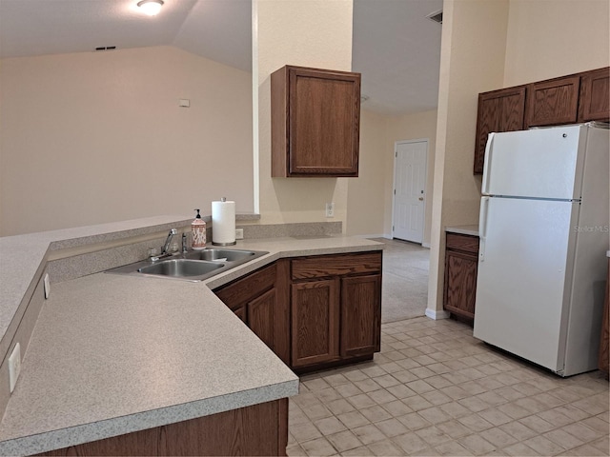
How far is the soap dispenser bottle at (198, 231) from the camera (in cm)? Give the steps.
Opposite edges: (198, 208), (199, 249)
Real size ≈ 24.9 cm
Size in pixels = √((199 - 198)² + (249 - 208)²) = 41 px
Focal length ≈ 420 px
Distance from the camera = focal length · real size / size in pixels = 420 · 24.9 / 41 = 255.1 cm
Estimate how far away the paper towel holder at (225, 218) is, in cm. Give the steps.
Opposite edges: (223, 197), (224, 245)
Real size ≈ 31.8 cm
Size in pixels = √((224 - 223)² + (245 - 197)²) = 48 px
Distance from the camera = focal length · real size / size in pixels = 420 · 31.8 / 48 = 278.2 cm
